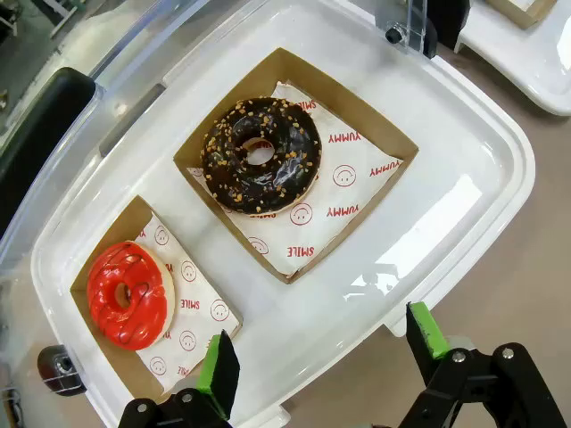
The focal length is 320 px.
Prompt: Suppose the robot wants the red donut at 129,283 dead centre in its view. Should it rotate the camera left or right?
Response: left

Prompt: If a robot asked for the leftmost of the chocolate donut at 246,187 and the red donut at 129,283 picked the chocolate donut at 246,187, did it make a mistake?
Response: yes

